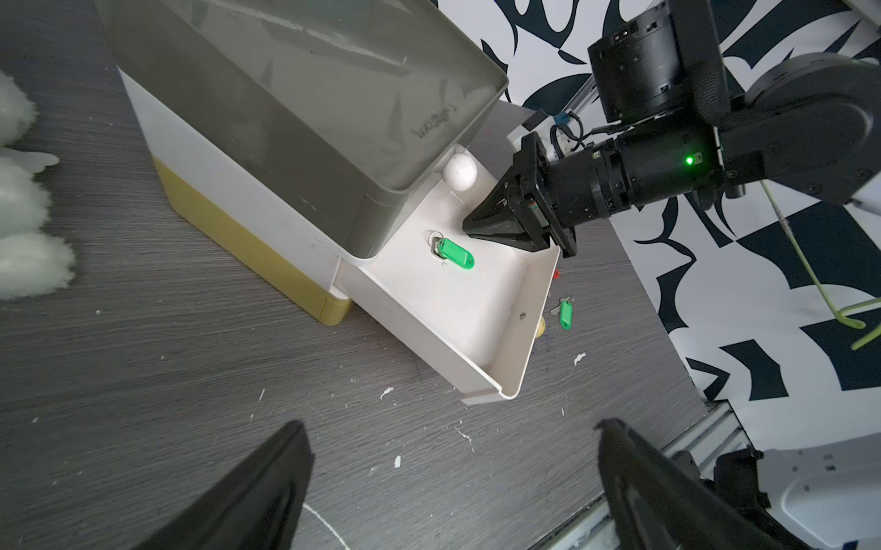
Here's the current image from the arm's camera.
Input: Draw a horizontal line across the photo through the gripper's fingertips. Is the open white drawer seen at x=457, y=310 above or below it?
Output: Above.
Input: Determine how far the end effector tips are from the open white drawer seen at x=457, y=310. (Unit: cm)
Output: 22.2 cm.
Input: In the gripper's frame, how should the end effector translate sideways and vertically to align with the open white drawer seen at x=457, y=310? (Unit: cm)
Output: 0.9 cm right / 9.4 cm down.
